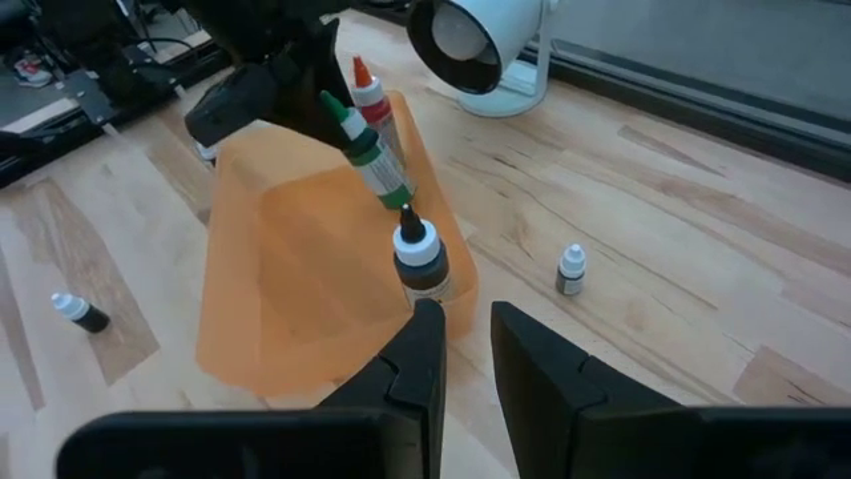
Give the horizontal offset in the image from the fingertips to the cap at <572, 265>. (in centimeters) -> right: 9.2
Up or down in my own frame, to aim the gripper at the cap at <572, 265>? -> down
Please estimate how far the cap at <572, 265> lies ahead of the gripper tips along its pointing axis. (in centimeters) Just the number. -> 18.8
